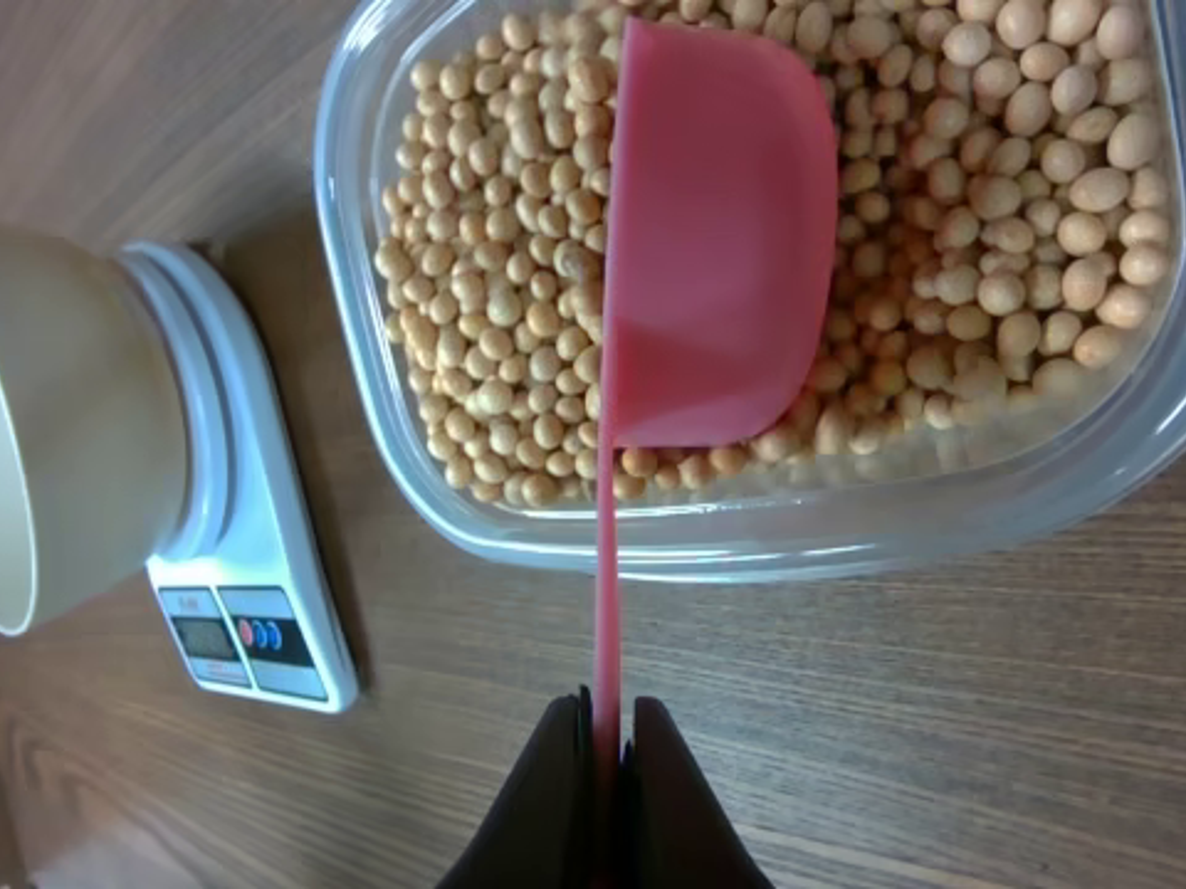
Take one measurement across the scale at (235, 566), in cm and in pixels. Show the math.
True size ≈ 21.4 cm
Edge pixels: (144, 243), (274, 701)
Size in pixels = √((274 - 144)² + (701 - 243)²) = 476 px
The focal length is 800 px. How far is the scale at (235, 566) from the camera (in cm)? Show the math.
Distance from the camera = focal length · true size / size in pixels = 800 · 21.4 / 476 = 36.0 cm
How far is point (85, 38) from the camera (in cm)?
39.6
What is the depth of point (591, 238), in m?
0.15
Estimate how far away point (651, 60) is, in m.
0.10
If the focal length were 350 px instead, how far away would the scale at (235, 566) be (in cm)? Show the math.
Distance from the camera = focal length · true size / size in pixels = 350 · 21.4 / 476 = 15.7 cm
